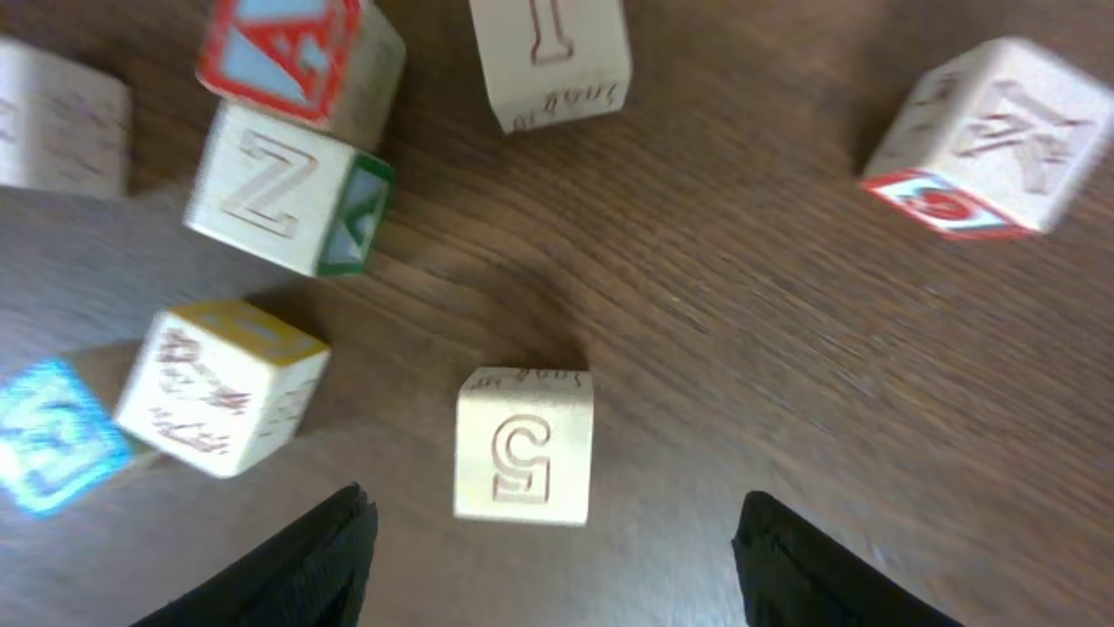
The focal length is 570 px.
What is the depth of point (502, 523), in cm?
16.0
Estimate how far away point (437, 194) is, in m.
0.15
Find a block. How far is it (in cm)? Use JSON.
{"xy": [984, 159], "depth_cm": 11.7}
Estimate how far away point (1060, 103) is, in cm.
11.4
